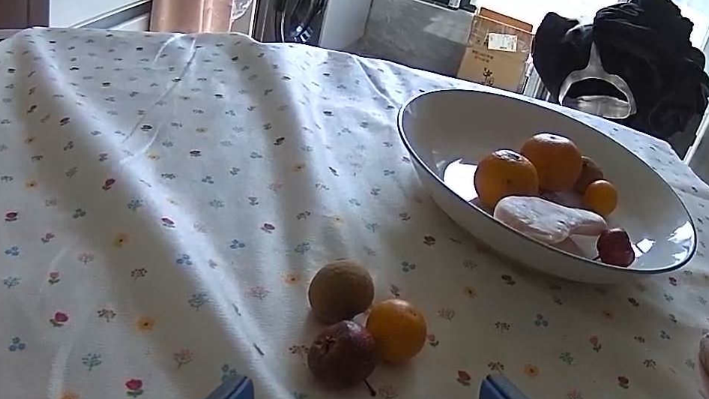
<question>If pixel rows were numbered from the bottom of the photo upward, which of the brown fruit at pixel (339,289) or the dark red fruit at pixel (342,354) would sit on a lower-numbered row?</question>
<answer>the dark red fruit</answer>
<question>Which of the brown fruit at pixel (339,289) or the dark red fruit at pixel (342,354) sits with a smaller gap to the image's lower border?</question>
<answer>the dark red fruit</answer>
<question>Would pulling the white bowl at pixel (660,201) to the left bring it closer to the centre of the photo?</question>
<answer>yes</answer>
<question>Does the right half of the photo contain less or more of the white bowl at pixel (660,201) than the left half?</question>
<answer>more</answer>
